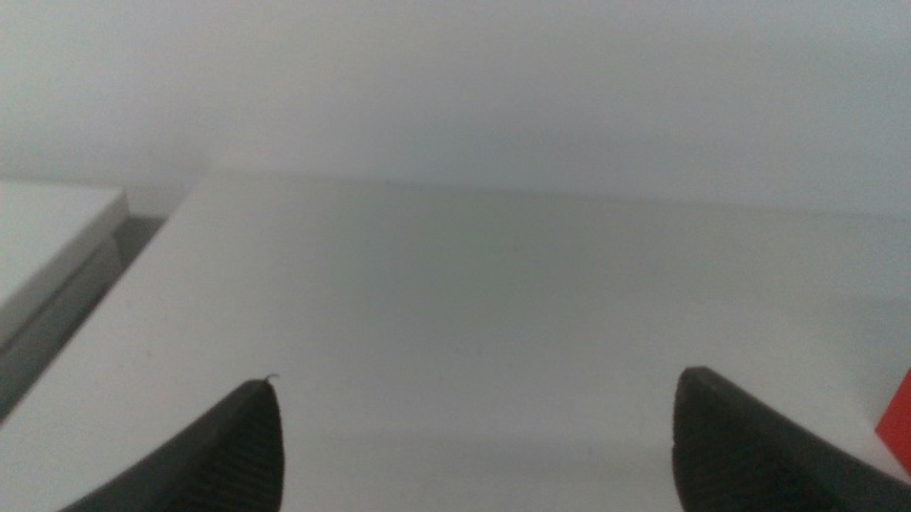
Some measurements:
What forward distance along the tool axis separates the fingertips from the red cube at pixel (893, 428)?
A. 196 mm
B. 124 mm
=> A
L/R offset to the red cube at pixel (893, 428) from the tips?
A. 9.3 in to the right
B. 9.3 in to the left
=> A
